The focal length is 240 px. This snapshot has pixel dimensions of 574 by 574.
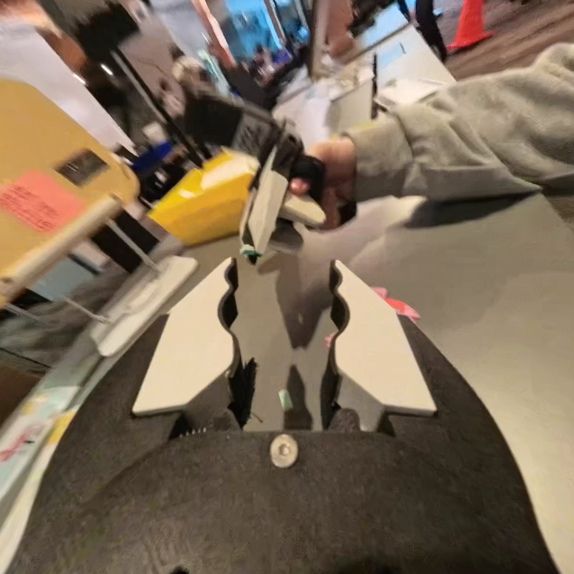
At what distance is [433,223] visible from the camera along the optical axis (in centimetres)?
26.3

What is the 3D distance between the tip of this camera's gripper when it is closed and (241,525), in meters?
0.125

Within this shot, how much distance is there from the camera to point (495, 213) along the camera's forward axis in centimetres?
23.5

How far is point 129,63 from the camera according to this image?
0.744 meters

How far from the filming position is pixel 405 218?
28.9cm

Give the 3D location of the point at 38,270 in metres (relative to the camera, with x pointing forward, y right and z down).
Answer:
(0.342, -0.353, -0.023)

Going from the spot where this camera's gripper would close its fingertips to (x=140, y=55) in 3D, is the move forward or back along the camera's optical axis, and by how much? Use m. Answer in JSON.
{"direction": "forward", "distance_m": 3.176}

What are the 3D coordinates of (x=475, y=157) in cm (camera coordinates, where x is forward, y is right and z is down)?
(22.3, 17.5, -12.0)

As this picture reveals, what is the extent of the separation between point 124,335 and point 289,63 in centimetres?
523.1

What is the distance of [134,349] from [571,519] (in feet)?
0.655

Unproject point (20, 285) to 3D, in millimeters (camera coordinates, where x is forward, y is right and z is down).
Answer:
(329, -363, -2)

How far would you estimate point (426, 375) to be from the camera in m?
0.070

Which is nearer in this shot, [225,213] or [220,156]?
[225,213]

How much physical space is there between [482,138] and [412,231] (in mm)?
98

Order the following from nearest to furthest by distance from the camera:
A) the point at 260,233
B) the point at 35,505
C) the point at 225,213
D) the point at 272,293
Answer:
the point at 35,505 < the point at 260,233 < the point at 272,293 < the point at 225,213

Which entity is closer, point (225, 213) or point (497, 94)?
point (497, 94)

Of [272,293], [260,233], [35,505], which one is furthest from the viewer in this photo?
[272,293]

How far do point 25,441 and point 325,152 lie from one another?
1.806 ft

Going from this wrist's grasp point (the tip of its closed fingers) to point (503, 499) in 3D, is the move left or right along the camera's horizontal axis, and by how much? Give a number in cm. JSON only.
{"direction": "right", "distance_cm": 4.2}

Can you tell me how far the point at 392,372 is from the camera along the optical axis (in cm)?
7.1

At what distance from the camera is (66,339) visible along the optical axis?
2.510 m

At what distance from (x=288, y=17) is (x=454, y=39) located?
364.7 centimetres

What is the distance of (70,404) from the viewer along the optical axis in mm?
356

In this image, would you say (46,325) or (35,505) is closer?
(35,505)

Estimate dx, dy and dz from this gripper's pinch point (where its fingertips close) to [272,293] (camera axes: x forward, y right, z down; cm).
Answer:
(16.0, -1.9, 2.4)

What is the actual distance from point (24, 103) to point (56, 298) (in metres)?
4.652

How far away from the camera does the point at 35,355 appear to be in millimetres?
2644
